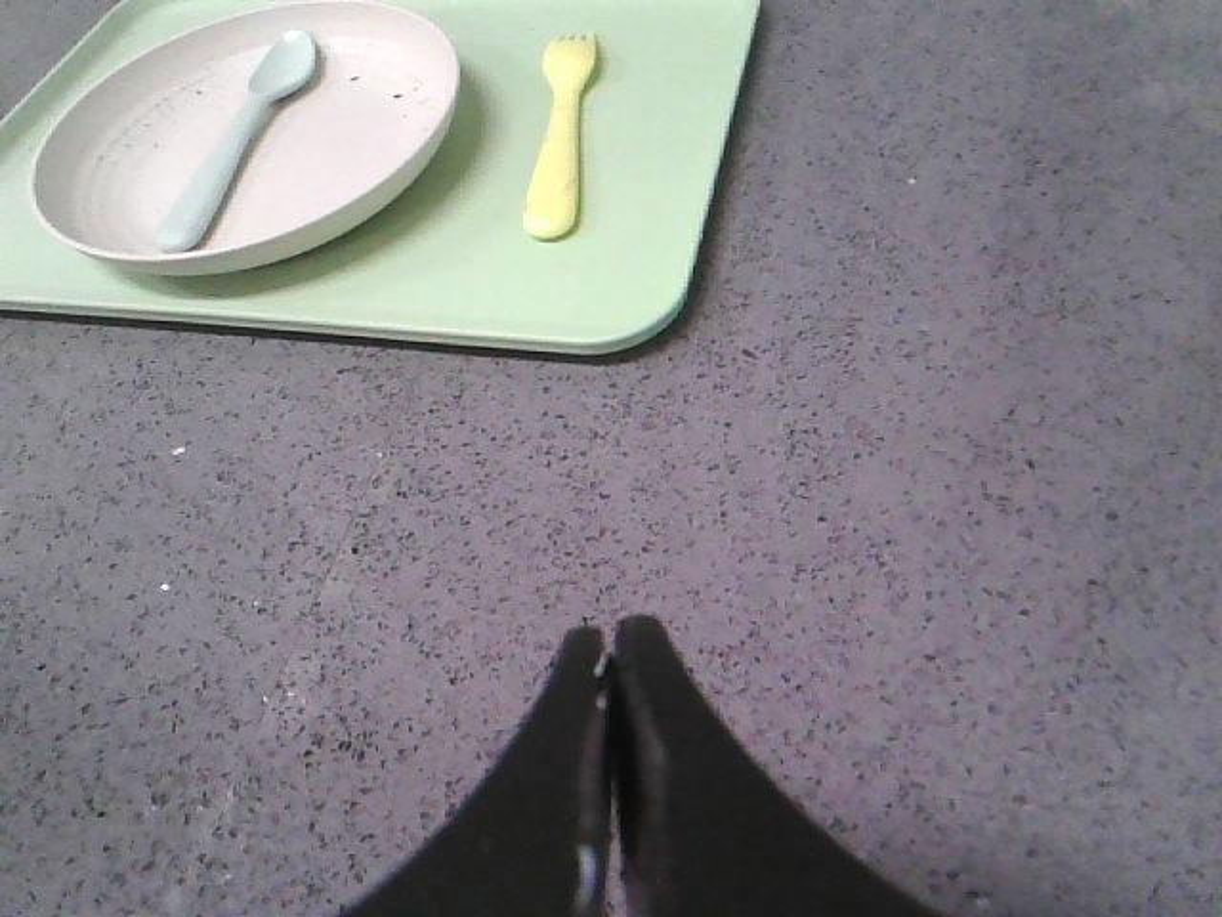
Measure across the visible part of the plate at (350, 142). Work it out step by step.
Actual size ≈ 19.2 cm
Edges: (42, 220), (458, 60)
Apparent size = sqrt((458 - 42)^2 + (220 - 60)^2) = 446 px
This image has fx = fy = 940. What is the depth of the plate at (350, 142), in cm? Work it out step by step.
Depth = focal length * actual size / apparent size = 940 * 19.2 / 446 = 40.5 cm
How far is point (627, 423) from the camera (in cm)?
32.5
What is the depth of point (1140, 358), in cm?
31.2
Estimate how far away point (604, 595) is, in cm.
28.5
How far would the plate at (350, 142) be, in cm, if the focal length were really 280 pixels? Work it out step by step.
Depth = focal length * actual size / apparent size = 280 * 19.2 / 446 = 12.1 cm
